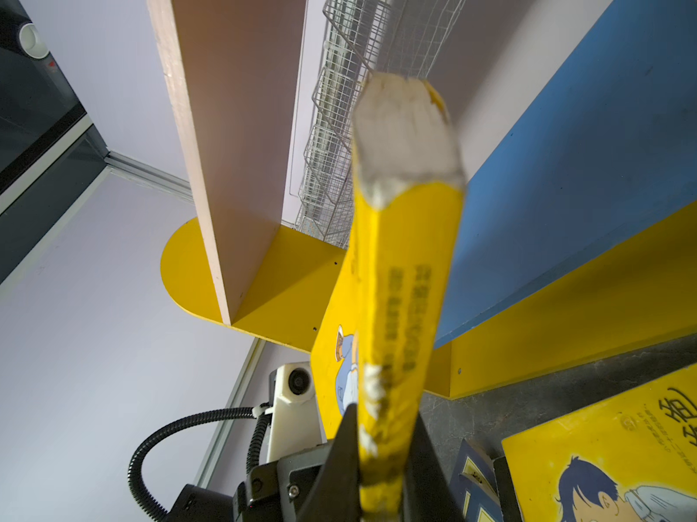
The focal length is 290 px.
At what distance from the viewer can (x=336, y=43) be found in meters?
0.41

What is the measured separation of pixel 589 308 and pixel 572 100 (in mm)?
203

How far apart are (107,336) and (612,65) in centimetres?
97.9

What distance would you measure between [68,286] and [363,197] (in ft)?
3.25

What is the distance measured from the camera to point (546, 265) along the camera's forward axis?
20.5 centimetres

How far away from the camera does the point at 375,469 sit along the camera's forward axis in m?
0.07

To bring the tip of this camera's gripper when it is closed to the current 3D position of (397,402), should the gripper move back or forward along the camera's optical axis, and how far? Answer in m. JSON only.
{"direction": "back", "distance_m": 0.039}

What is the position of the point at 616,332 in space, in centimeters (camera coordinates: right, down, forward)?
(26.0, 6.5, 26.1)

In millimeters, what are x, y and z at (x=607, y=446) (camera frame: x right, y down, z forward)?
(185, 124, 195)

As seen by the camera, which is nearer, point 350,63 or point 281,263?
point 350,63

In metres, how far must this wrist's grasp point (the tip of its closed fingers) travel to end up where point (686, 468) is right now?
0.21

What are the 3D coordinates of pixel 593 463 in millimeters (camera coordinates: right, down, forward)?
(178, 138, 199)

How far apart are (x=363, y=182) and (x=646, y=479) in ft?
0.88

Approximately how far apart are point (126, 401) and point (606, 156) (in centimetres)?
91.5

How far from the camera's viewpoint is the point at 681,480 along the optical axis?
157mm

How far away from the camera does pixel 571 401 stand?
297 mm

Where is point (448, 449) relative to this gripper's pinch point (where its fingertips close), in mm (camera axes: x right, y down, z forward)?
(160, 245, 385)

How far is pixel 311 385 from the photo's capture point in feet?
0.83

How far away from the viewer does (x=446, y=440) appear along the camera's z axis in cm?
49.3

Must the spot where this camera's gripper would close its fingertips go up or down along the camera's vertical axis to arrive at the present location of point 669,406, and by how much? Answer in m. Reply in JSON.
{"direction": "down", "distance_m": 0.041}

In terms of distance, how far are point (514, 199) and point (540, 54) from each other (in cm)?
23.7

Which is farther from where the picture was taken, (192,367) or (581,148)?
(192,367)

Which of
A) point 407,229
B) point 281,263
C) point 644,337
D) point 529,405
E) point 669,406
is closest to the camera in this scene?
point 407,229

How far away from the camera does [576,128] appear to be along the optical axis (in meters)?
0.21

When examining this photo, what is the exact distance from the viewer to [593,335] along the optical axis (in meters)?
0.28

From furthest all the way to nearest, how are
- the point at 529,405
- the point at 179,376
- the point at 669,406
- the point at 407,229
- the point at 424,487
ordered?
the point at 179,376 > the point at 529,405 > the point at 669,406 > the point at 424,487 > the point at 407,229

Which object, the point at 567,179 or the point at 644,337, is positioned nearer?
the point at 567,179
